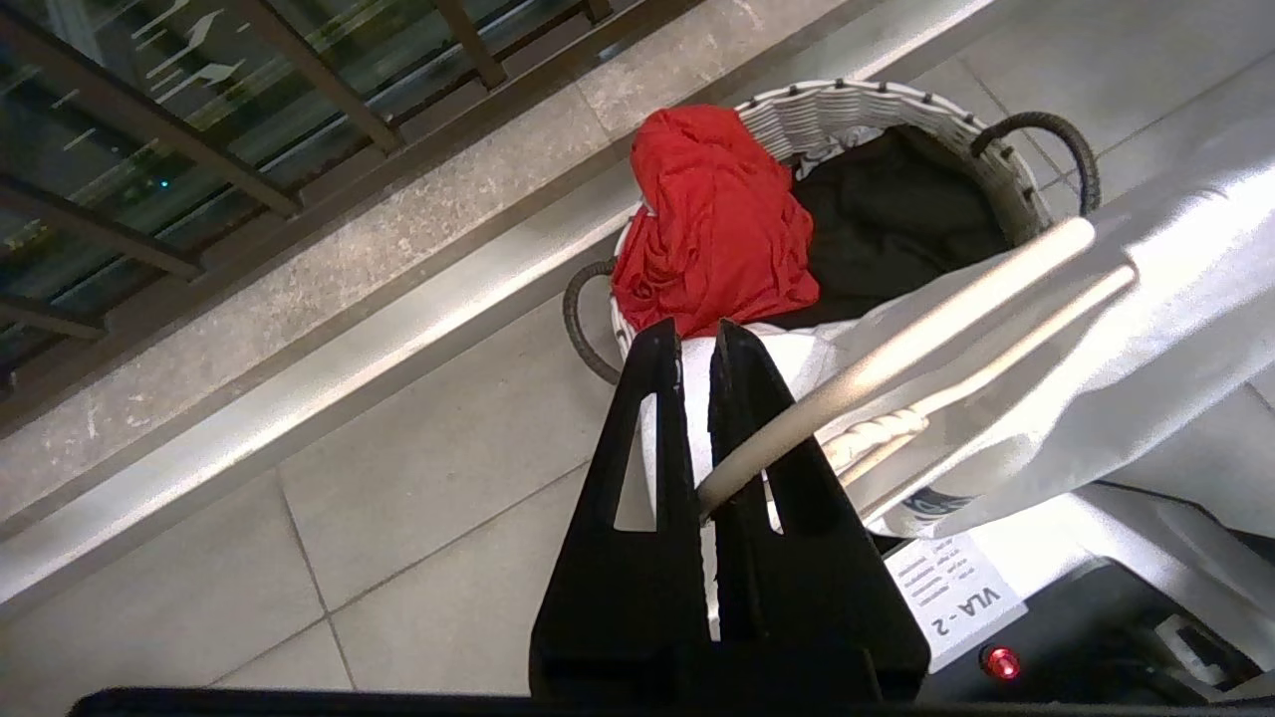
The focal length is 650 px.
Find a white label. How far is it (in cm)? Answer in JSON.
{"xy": [962, 600], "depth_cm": 57.4}
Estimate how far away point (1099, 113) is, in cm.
86.8
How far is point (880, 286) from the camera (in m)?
0.574
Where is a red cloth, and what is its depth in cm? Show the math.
Position in the image: (710, 265)
Opposite edges: (633, 226), (805, 211)
Apparent size = √((805 − 633)² + (226 − 211)²) = 173 px
Real size ≈ 15.6 cm
Depth = focal length × real size / apparent size = 650 × 15.6 / 173 = 58.6 cm
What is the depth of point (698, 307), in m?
0.574
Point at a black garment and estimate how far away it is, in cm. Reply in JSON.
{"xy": [896, 205], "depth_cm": 56.7}
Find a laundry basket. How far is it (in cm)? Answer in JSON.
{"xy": [799, 118], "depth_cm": 63.8}
